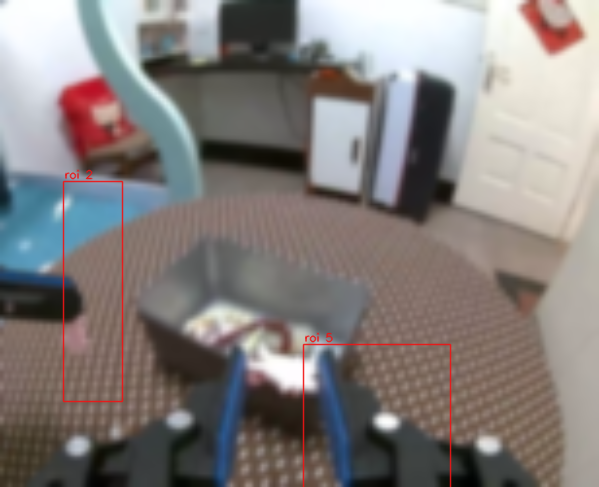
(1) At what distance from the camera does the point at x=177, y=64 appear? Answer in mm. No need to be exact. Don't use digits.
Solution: One thousand seven hundred fifty millimetres.
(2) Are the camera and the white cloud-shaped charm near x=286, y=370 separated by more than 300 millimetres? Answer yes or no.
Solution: No.
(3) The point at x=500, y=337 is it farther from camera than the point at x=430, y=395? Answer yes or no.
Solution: Yes.
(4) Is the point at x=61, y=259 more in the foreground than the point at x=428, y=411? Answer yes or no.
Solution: No.
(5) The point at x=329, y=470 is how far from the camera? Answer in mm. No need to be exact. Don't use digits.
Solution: One hundred ninety millimetres.
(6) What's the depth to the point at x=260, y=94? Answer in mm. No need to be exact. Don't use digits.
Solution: Two thousand one hundred eighty-three millimetres.
